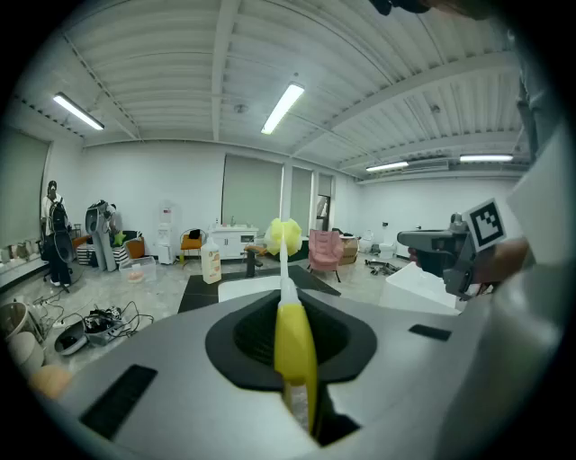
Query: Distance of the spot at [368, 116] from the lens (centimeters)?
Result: about 167.0 centimeters
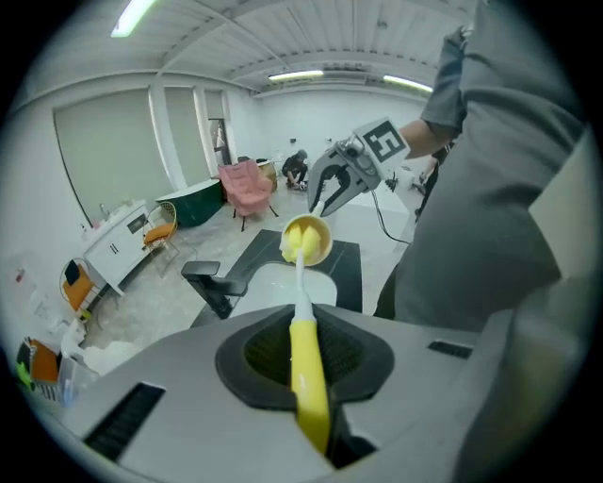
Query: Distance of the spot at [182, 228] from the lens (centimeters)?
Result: about 206.9 centimeters
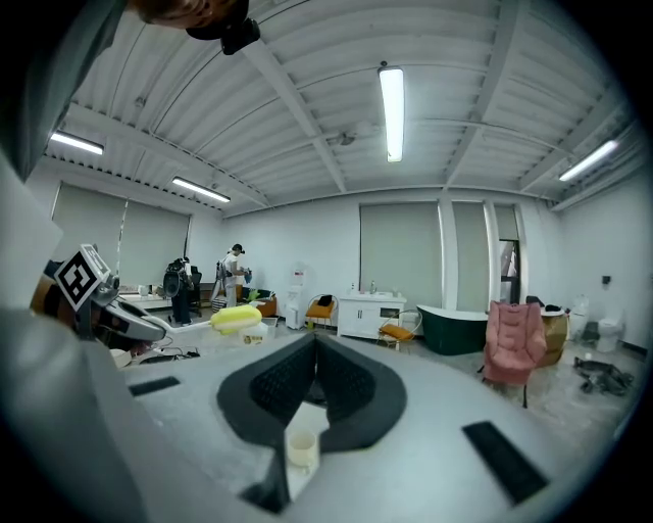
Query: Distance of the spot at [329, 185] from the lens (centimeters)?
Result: about 287.4 centimeters
